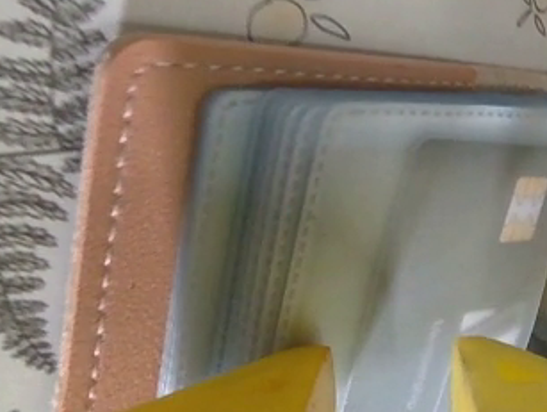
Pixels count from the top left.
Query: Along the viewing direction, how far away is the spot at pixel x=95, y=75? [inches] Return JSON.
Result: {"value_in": 3.2}
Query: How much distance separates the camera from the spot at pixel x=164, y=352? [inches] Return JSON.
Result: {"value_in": 3.8}
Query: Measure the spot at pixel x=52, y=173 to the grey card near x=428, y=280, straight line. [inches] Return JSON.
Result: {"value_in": 2.2}
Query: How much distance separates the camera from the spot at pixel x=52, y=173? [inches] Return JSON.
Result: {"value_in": 3.3}
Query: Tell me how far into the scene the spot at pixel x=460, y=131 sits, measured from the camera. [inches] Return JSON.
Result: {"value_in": 3.9}
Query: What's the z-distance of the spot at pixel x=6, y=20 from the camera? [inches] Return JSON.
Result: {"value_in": 2.9}
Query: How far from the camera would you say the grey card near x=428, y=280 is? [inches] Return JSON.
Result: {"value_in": 4.2}
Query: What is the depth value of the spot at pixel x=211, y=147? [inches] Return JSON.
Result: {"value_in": 3.3}
